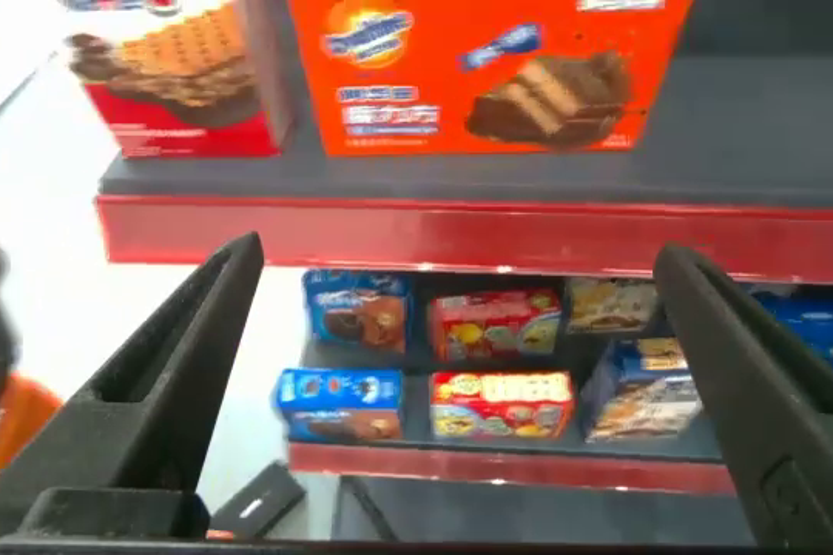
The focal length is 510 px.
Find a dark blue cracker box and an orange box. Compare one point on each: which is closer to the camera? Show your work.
Dark blue cracker box: pixel (337, 403), depth ~ 47.6 cm
Orange box: pixel (446, 76), depth ~ 22.9 cm
Comparison: 22.9 < 47.6
Closer: orange box
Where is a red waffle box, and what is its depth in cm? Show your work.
Position in the image: (173, 59)
Opposite edges: (79, 78), (279, 78)
Span in the image = 279 - 79 = 200 px
Real span ~ 8.9 cm
Depth = focal length * real span / span in the image = 510 * 8.9 / 200 = 22.7 cm
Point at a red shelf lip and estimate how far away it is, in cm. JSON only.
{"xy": [395, 233], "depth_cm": 24.9}
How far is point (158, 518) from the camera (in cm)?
6.3
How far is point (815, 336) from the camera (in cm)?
49.3
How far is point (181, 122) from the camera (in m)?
0.24
